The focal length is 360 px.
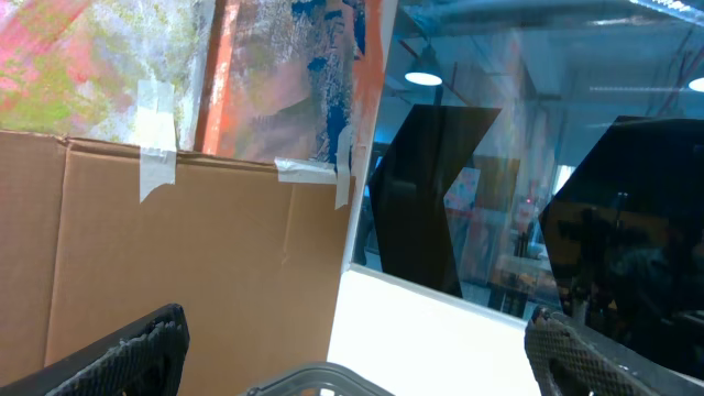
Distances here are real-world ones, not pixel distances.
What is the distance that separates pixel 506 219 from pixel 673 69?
38.0cm

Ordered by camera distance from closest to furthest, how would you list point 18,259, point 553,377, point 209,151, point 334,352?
point 553,377 < point 18,259 < point 209,151 < point 334,352

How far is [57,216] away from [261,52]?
1.264 ft

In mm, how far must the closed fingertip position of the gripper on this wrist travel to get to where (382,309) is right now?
816

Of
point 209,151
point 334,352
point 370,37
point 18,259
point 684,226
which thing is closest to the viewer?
point 18,259

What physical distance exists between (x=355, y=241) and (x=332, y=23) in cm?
51.8

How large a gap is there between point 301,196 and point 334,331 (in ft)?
1.316

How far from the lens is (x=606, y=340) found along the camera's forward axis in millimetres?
71

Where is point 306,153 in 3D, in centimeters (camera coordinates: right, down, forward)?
(-10.0, -9.4, 74.3)

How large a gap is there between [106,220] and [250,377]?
0.435 metres

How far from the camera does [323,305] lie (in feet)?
2.864

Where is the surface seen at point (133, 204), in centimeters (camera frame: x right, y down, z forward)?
(-29.6, 0.7, 47.5)

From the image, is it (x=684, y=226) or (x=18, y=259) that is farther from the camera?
(x=684, y=226)

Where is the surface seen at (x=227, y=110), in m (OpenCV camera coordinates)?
(-0.206, -0.143, 0.577)

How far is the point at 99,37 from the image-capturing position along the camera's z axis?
42.0cm

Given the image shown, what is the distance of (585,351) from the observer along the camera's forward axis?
7.0 centimetres

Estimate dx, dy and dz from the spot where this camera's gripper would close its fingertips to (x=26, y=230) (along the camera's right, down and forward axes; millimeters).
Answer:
(-360, 1, 294)

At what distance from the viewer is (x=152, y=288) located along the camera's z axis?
1.698 feet

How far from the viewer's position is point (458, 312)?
78.2 centimetres

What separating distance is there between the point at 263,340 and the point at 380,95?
0.640m

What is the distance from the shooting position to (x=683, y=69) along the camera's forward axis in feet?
1.984

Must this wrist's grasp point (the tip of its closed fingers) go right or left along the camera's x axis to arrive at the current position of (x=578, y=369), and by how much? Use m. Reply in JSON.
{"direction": "right", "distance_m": 0.047}

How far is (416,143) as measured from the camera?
0.867m

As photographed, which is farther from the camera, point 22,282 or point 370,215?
point 370,215

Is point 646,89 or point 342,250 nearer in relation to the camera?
point 646,89

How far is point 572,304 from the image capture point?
68.6 centimetres

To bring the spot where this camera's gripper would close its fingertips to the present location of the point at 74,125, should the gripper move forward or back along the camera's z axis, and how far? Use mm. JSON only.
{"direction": "forward", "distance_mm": 318}
